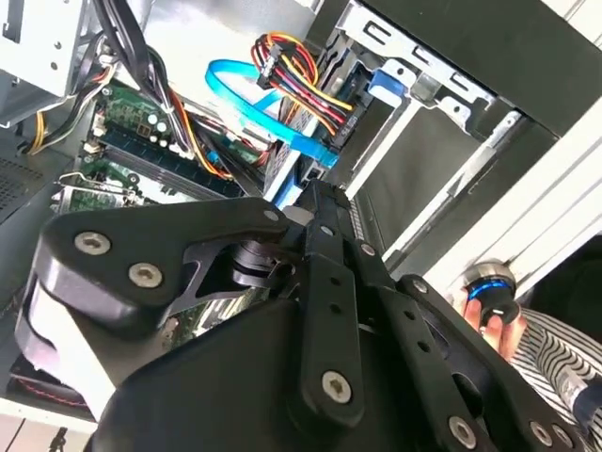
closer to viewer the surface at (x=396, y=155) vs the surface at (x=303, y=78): The surface at (x=303, y=78)
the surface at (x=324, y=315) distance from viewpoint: 0.078 m
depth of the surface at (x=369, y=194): 0.347 m
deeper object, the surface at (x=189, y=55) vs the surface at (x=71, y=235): The surface at (x=189, y=55)
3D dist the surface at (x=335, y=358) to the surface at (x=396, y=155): 0.280 m
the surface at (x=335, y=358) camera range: 0.069 m
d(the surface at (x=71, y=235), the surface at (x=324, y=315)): 0.052 m
